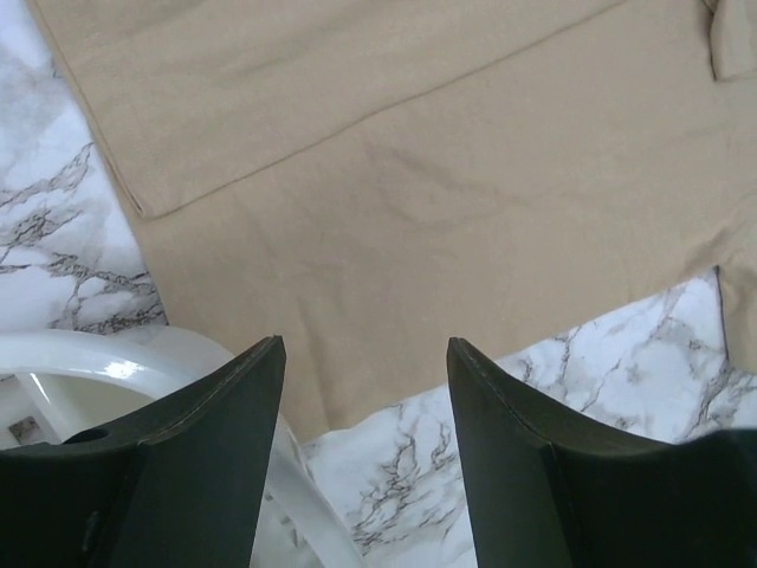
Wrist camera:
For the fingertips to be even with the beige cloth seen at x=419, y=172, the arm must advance 18 centimetres.
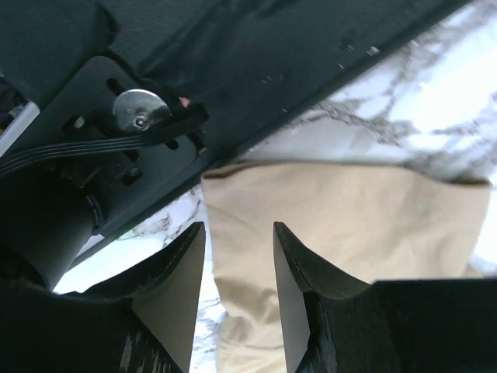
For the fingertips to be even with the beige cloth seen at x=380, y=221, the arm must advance 3 centimetres.
